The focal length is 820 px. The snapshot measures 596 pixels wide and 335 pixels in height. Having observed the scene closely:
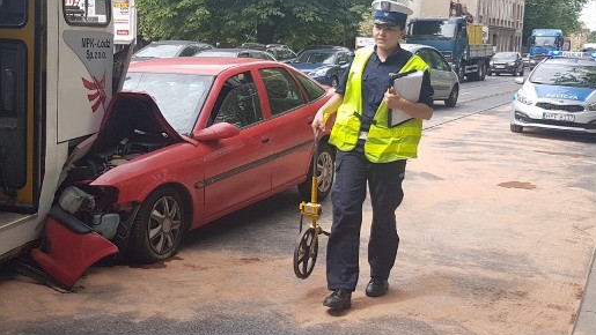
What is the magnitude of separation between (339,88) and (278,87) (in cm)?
252

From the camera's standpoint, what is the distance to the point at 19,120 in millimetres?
5422

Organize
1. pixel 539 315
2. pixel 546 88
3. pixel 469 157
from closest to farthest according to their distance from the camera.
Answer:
pixel 539 315 → pixel 469 157 → pixel 546 88

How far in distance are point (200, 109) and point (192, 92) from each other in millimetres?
274

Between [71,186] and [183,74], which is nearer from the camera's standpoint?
[71,186]

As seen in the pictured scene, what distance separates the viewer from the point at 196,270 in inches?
246

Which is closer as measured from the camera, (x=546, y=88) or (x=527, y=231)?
(x=527, y=231)

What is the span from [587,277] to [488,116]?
14276mm

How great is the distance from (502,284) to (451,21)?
31.6 m

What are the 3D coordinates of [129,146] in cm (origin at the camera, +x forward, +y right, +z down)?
(660, -137, -17)

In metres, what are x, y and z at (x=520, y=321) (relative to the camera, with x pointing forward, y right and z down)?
(5.53, 1.44, 1.01)

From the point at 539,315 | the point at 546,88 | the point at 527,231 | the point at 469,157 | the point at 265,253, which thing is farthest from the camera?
the point at 546,88

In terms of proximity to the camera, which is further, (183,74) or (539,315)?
(183,74)

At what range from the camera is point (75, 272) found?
18.2 feet

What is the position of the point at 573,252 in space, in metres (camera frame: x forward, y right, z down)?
(7.50, 2.42, 0.75)

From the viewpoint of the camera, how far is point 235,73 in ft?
24.8

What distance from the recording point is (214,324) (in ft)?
16.9

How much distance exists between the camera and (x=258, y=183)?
7.50 meters

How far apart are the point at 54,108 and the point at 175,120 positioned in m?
1.55

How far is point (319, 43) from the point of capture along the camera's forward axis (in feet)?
101

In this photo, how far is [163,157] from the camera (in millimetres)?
6289

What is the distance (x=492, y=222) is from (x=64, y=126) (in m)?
4.70

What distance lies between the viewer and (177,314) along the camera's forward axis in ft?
17.3
